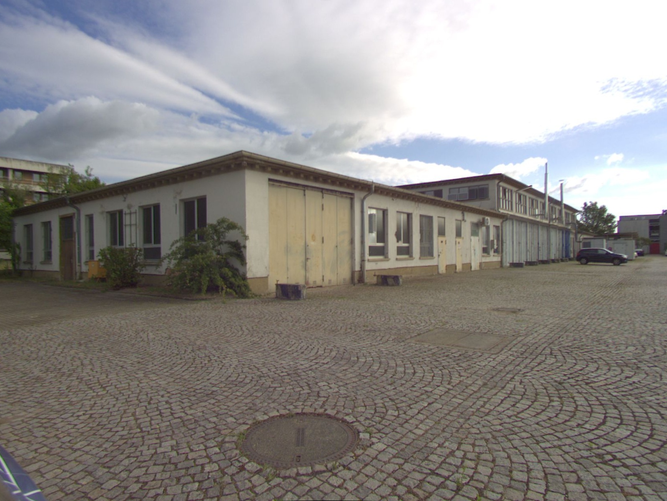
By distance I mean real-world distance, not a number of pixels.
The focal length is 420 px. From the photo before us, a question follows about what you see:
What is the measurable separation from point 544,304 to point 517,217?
27953 mm

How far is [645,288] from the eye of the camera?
54.2 ft

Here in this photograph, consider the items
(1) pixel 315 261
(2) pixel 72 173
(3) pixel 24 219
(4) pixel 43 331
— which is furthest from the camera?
(2) pixel 72 173

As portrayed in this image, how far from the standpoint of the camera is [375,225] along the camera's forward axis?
18.5m

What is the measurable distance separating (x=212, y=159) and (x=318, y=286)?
19.3ft

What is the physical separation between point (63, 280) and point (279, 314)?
59.1ft

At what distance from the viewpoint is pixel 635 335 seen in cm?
696

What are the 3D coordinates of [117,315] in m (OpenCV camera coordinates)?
(-5.05, 1.46, 9.65)

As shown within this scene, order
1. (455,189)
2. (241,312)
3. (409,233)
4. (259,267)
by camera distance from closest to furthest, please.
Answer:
(241,312) → (259,267) → (409,233) → (455,189)

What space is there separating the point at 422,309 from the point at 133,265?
10.6 metres

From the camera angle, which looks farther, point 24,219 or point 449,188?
point 449,188

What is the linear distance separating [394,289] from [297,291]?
4641mm

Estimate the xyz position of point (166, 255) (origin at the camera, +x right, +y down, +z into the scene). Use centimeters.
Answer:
(-510, 14, 1261)

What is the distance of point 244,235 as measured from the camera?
11.8 meters

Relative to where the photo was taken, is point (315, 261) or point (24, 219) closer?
point (315, 261)

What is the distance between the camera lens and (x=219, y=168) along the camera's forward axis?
13.3 m

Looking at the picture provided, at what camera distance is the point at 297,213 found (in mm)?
14728

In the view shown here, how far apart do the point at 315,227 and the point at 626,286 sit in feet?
44.1

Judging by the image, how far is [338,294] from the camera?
13938mm

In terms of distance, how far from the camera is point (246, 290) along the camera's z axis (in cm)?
1246

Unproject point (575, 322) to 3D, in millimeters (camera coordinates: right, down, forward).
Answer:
(4791, 1383, 8321)

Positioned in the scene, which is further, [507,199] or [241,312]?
[507,199]

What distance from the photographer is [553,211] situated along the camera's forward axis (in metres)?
52.2
